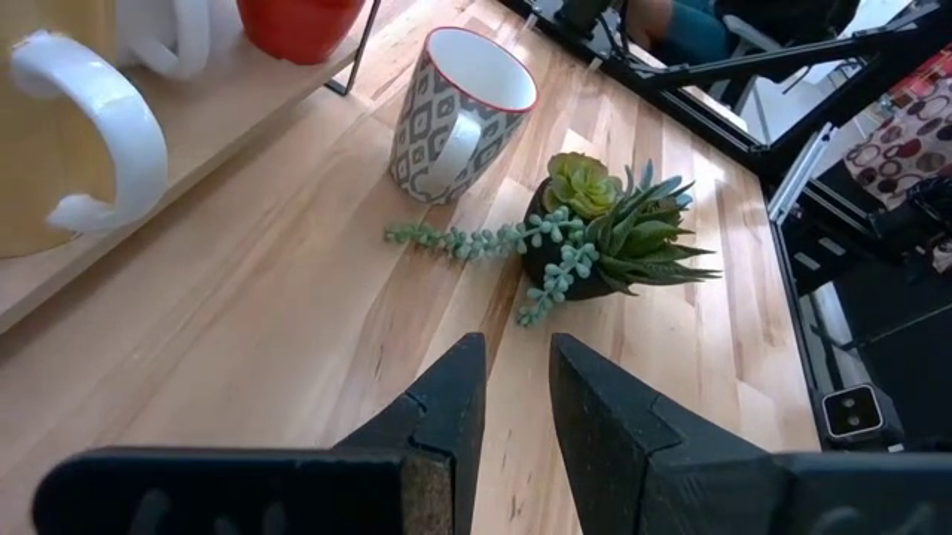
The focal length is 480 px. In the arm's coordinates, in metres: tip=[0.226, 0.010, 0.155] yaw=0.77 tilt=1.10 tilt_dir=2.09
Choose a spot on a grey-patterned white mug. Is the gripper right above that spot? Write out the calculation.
Grey-patterned white mug: pixel (470, 98)
Going straight down, the gripper lands at: (349, 518)
Offset right in the image ≈ 0.012 m
Offset up in the image ≈ 0.211 m
Image right, in the arm's axes = (cos(yaw), sin(yaw)) = (cos(0.77), sin(0.77)) = (0.718, 0.696)
Image up, in the arm's axes = (-sin(yaw), cos(yaw)) = (-0.696, 0.718)
Move = offset right × image right + offset up × image up = 0.012 × (0.718, 0.696) + 0.211 × (-0.696, 0.718) = (-0.138, 0.160) m
Target = tip + move = (0.226, 0.010) + (-0.138, 0.160) = (0.088, 0.170) m
Length of the move = √((-0.138)² + 0.160²) = 0.211 m
Lined up (within 0.02 m)? 0.211 ≥ 0.02, so no
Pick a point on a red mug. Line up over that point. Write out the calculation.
Red mug: pixel (295, 28)
Going straight down, the gripper lands at: (349, 518)
Offset right in the image ≈ -0.099 m
Offset up in the image ≈ 0.263 m
Image right, in the arm's axes = (cos(yaw), sin(yaw)) = (cos(0.77), sin(0.77)) = (0.718, 0.696)
Image up, in the arm's axes = (-sin(yaw), cos(yaw)) = (-0.696, 0.718)
Move = offset right × image right + offset up × image up = -0.099 × (0.718, 0.696) + 0.263 × (-0.696, 0.718) = (-0.254, 0.120) m
Target = tip + move = (0.226, 0.010) + (-0.254, 0.120) = (-0.028, 0.130) m
Length of the move = √((-0.254)² + 0.120²) = 0.281 m
Lined up to begin with (within 0.02 m)? 0.281 ≥ 0.02, so no
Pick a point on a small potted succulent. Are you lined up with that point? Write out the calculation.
Small potted succulent: pixel (592, 238)
Going straight down, the gripper lands at: (349, 518)
Offset right in the image ≈ 0.118 m
Offset up in the image ≈ 0.167 m
Image right, in the arm's axes = (cos(yaw), sin(yaw)) = (cos(0.77), sin(0.77)) = (0.718, 0.696)
Image up, in the arm's axes = (-sin(yaw), cos(yaw)) = (-0.696, 0.718)
Move = offset right × image right + offset up × image up = 0.118 × (0.718, 0.696) + 0.167 × (-0.696, 0.718) = (-0.032, 0.202) m
Target = tip + move = (0.226, 0.010) + (-0.032, 0.202) = (0.194, 0.212) m
Length of the move = √((-0.032)² + 0.202²) = 0.205 m
Lined up (within 0.02 m)? 0.205 ≥ 0.02, so no
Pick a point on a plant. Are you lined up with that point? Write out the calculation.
Plant: pixel (583, 190)
Going straight down, the gripper lands at: (349, 518)
Offset right in the image ≈ 0.113 m
Offset up in the image ≈ 0.208 m
Image right, in the arm's axes = (cos(yaw), sin(yaw)) = (cos(0.77), sin(0.77)) = (0.718, 0.696)
Image up, in the arm's axes = (-sin(yaw), cos(yaw)) = (-0.696, 0.718)
Move = offset right × image right + offset up × image up = 0.113 × (0.718, 0.696) + 0.208 × (-0.696, 0.718) = (-0.064, 0.228) m
Target = tip + move = (0.226, 0.010) + (-0.064, 0.228) = (0.162, 0.238) m
Length of the move = √((-0.064)² + 0.228²) = 0.237 m
Lined up (within 0.02 m)? 0.237 ≥ 0.02, so no
